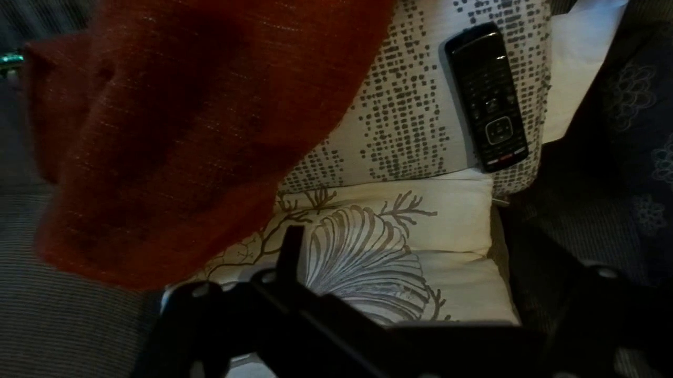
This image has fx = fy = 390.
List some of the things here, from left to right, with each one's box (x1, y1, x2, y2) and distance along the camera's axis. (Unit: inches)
red cloth: [24, 0, 394, 289], 13.1 in
white shell print pillow: [192, 171, 517, 377], 17.3 in
black remote control: [444, 23, 529, 173], 14.6 in
dark floral pillow: [603, 24, 673, 284], 18.7 in

